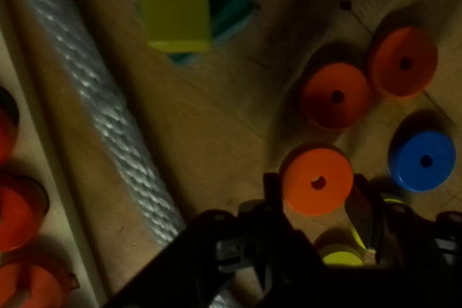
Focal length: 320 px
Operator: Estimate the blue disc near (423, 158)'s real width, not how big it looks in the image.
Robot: 37 millimetres
